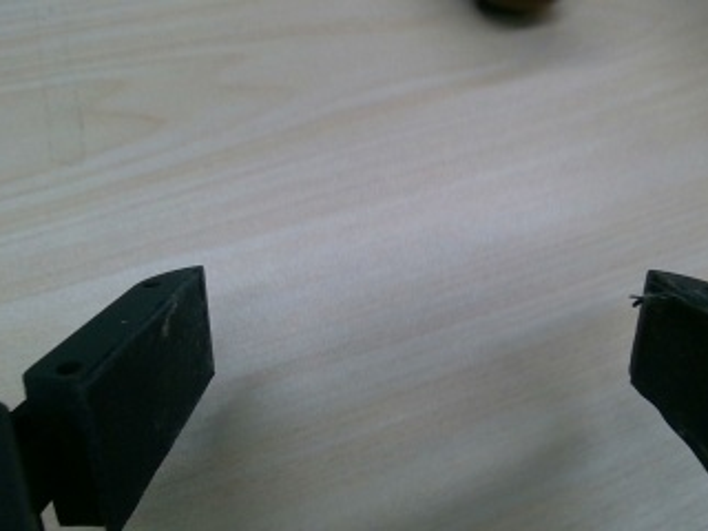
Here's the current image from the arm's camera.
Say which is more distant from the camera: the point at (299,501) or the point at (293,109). The point at (293,109)
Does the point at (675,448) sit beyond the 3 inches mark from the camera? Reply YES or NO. YES
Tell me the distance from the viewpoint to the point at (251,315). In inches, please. 4.6 inches
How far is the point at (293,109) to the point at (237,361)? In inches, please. 3.2 inches
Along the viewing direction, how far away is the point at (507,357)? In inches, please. 4.4 inches
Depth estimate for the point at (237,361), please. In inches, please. 4.4 inches
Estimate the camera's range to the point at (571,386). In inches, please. 4.3 inches
